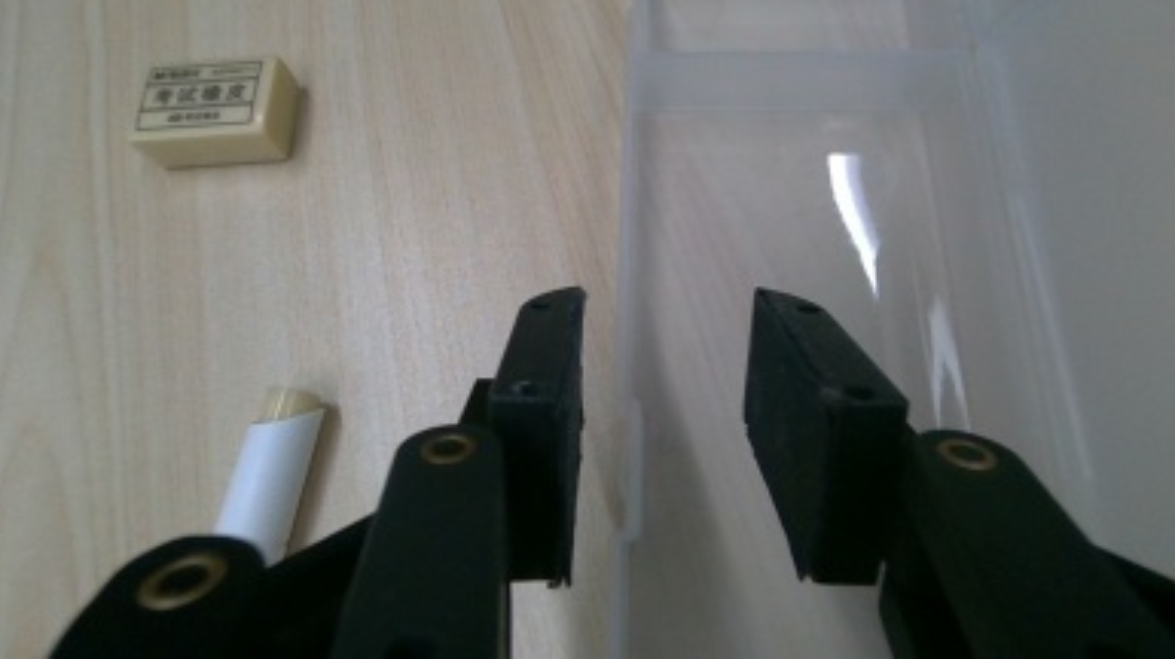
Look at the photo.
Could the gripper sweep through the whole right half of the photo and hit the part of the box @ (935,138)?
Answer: yes
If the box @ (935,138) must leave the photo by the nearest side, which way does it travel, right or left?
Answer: right
